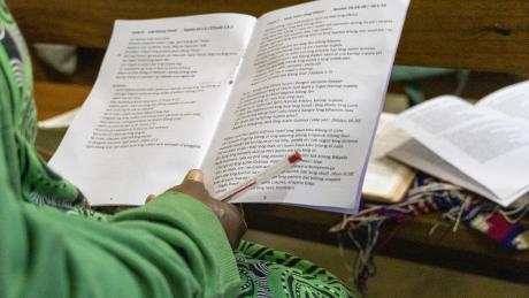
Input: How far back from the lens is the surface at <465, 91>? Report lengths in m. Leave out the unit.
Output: 1.64
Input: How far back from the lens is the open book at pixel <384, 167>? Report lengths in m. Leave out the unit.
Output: 1.40
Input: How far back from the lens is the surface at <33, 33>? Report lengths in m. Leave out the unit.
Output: 1.61
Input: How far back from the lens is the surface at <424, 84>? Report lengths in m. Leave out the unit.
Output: 1.71
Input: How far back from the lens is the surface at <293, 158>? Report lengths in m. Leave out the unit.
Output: 1.07
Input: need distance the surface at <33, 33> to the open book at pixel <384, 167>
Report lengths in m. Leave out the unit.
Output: 0.65
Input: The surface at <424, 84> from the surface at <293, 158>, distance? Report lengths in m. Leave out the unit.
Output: 0.70
